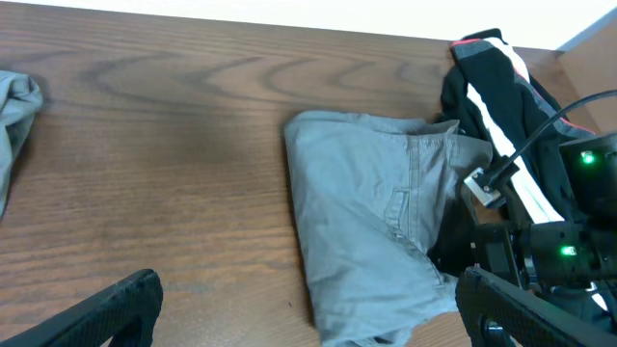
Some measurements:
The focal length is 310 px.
For alignment with the grey cloth @ (378, 168), the direction of travel is right.
Depth-wise, along the approach, the grey cloth @ (378, 168) lies in front of the fingers by 27.7cm.
